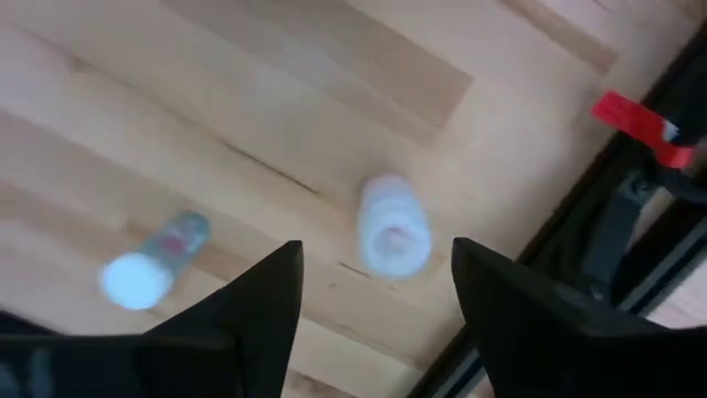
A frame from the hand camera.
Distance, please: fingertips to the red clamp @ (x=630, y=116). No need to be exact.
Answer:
roughly 6 inches
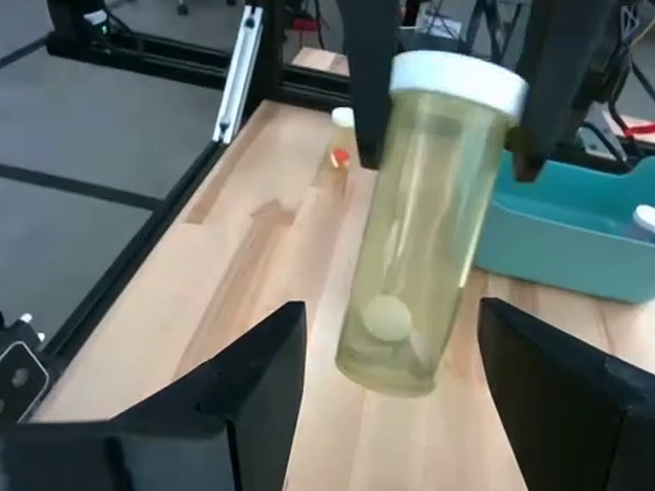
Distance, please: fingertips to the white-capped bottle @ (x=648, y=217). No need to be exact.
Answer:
roughly 14 inches
